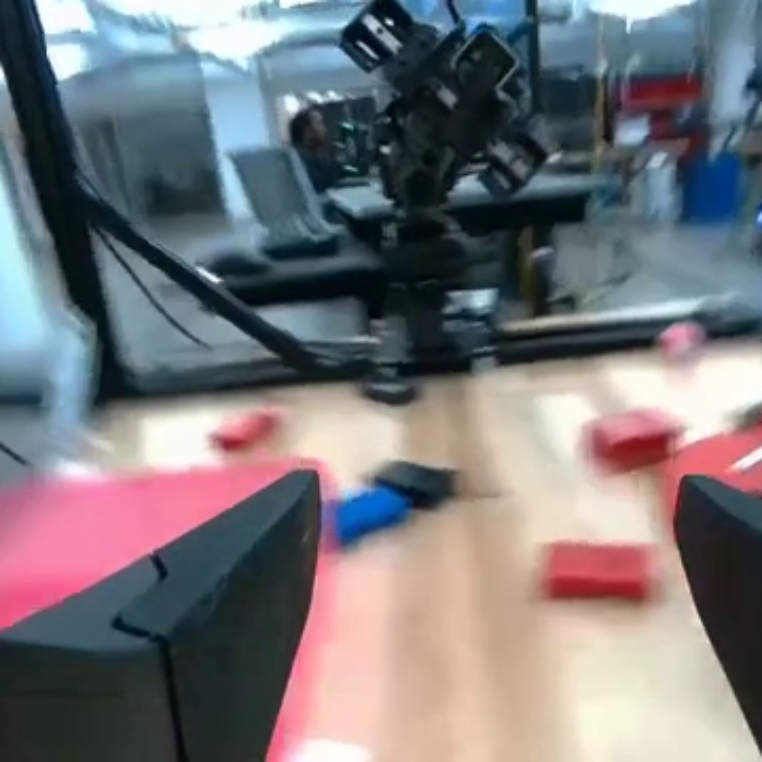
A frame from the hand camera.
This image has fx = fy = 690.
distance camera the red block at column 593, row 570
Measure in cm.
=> 38 cm
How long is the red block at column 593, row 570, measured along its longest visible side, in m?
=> 0.06 m
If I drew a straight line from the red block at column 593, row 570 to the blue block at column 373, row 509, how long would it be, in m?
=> 0.16 m
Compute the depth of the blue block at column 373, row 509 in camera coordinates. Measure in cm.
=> 47 cm
